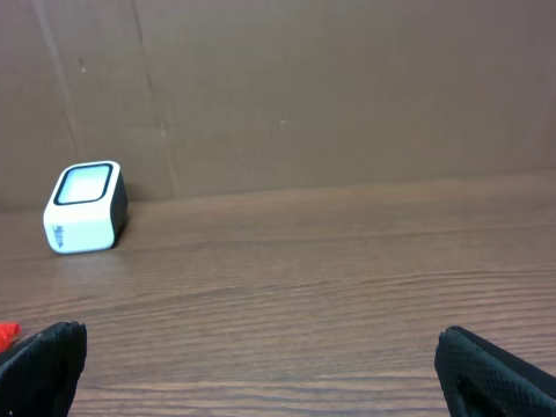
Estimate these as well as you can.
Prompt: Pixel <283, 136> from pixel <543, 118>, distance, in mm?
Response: I get 400 mm.

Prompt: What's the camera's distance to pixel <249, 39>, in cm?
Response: The depth is 53.1 cm.

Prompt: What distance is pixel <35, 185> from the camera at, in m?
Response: 0.629 m from the camera.

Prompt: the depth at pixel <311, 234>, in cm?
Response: Close to 49.3 cm.

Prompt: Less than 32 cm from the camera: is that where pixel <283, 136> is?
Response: No

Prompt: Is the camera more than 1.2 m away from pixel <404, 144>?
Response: No

